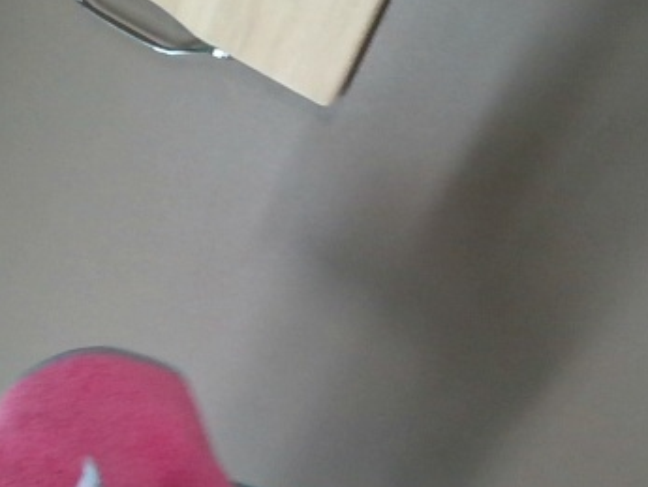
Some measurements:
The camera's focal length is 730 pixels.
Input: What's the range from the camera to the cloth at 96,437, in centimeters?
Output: 19.2 cm
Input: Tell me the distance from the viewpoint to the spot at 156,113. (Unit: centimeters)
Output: 42.8 cm
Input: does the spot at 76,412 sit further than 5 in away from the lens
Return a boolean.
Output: true
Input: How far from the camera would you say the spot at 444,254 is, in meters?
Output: 0.412 m
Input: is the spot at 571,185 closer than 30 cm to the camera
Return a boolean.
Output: false
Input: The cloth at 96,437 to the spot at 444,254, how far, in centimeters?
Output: 25.9 cm
